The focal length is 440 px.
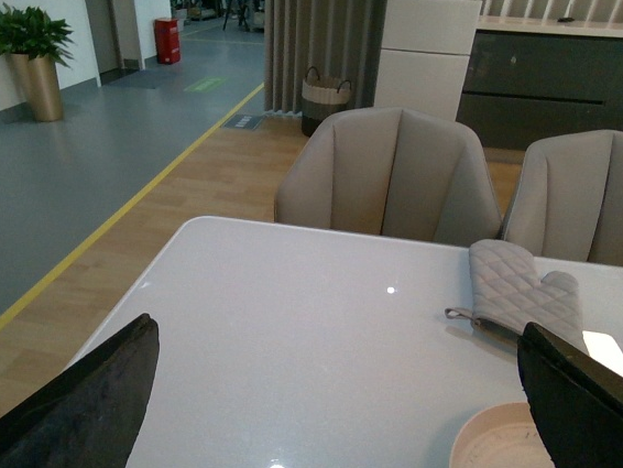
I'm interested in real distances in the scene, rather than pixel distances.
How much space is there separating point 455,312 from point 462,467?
235 mm

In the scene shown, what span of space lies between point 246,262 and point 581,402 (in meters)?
0.681

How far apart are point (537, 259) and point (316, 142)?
0.464 metres

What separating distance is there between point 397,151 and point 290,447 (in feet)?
2.094

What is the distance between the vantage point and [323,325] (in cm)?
61.2

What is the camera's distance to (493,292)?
2.099ft

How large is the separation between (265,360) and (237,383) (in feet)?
0.162

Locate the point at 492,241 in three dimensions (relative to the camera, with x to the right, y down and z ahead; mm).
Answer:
(311, 13, 766)

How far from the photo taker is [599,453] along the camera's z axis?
0.078 metres

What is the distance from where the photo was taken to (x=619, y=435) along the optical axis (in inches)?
2.90

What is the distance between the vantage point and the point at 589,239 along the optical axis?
90.3 centimetres

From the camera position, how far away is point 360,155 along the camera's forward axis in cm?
90.8

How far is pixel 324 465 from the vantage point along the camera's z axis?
1.416 feet

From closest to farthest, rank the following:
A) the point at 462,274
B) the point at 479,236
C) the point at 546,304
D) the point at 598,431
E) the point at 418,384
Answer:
the point at 598,431 < the point at 418,384 < the point at 546,304 < the point at 462,274 < the point at 479,236

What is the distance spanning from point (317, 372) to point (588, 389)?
479mm

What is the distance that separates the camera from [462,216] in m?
0.886

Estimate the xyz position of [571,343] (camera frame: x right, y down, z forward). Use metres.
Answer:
(0.327, 0.137, 0.558)

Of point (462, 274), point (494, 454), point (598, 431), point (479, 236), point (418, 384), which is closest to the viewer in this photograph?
point (598, 431)

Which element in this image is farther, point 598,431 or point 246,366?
point 246,366

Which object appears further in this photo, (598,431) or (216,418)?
(216,418)

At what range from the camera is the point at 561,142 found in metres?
0.869

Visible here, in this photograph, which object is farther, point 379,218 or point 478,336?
point 379,218

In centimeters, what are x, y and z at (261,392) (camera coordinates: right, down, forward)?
(-5.8, 18.4, 50.5)
